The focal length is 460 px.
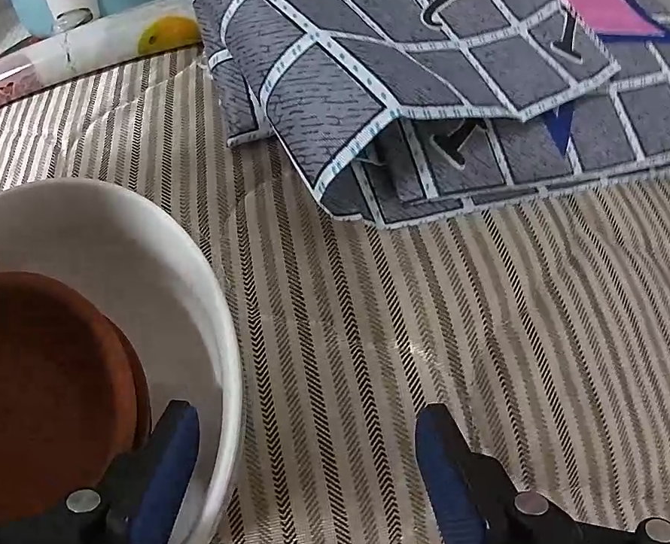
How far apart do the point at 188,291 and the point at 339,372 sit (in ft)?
0.204

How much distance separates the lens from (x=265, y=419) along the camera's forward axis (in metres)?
0.141

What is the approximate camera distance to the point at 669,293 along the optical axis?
16.6cm

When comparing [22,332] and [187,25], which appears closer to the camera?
[22,332]

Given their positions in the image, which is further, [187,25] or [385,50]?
[187,25]

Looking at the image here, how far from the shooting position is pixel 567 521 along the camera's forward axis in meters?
0.067

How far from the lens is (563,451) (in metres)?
0.135

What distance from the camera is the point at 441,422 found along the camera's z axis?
10.2cm

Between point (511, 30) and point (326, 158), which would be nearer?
point (326, 158)

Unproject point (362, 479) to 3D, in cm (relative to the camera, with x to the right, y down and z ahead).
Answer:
(0.9, 6.4, 13.2)

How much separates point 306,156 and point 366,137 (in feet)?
0.069

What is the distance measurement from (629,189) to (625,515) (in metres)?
0.149

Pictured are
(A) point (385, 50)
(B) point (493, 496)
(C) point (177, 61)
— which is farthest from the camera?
(C) point (177, 61)

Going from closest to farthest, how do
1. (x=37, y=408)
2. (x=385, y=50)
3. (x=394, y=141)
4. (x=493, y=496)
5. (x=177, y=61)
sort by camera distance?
1. (x=493, y=496)
2. (x=37, y=408)
3. (x=385, y=50)
4. (x=394, y=141)
5. (x=177, y=61)

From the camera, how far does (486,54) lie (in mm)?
183

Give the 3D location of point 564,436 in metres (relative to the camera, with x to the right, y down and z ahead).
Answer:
(0.080, 0.055, 0.138)

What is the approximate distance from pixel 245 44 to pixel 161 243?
0.088 m

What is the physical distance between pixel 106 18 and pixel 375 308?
221mm

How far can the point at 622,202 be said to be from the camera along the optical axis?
18.8 centimetres

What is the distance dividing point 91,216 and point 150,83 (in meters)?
0.144

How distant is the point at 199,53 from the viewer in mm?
235

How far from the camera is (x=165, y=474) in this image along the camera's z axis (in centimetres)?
8.2

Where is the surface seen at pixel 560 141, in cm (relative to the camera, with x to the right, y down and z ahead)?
(10.4, -6.1, 18.9)
